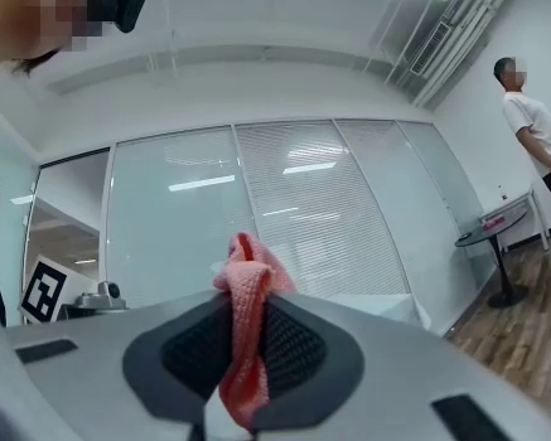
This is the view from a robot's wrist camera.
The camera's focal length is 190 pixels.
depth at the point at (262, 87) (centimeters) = 188
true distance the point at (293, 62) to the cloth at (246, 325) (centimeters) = 318
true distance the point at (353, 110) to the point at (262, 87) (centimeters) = 116
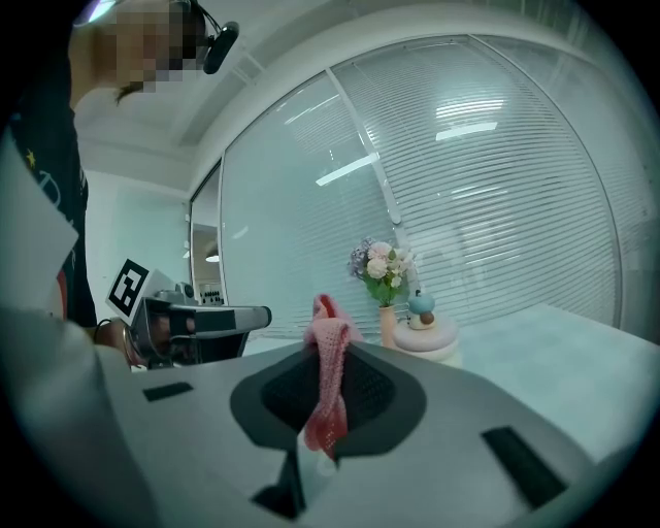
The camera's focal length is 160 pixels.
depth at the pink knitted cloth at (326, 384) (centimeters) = 9
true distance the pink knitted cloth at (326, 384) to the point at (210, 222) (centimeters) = 265
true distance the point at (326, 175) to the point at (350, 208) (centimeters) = 20
